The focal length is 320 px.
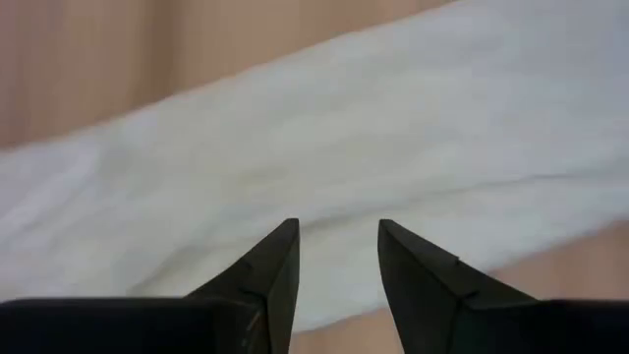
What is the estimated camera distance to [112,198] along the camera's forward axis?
0.735 ft

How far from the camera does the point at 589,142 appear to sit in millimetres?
248

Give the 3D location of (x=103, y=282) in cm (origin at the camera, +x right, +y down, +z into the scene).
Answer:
(-14.9, 7.2, 22.0)

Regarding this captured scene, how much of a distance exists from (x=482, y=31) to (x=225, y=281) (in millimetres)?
274

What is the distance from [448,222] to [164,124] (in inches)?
8.72

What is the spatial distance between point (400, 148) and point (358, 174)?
0.038 metres

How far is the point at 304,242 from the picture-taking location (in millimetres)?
231

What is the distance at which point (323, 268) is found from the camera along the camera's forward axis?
0.230 meters

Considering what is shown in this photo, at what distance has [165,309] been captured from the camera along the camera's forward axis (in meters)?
0.035

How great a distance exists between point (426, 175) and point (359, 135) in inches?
2.31

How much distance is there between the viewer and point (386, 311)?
0.757ft

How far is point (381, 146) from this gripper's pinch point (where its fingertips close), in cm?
14.2

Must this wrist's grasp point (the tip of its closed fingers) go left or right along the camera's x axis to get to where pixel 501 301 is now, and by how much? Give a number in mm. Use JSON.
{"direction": "right", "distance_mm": 23}

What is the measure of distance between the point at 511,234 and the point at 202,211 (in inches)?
9.08

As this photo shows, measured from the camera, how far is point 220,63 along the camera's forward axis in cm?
23.6

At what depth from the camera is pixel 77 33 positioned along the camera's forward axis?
23.1 cm

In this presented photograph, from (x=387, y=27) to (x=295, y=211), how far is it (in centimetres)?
15.9

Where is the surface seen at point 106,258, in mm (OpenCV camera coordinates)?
(-148, 55, 221)

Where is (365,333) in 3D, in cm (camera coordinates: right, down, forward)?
(3.5, 11.1, 22.9)

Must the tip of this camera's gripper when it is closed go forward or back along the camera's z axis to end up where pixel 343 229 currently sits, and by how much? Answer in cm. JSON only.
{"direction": "forward", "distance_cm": 12.3}

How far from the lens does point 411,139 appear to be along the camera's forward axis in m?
0.240

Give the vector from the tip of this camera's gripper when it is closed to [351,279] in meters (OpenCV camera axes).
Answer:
(0.015, 0.053, 0.121)
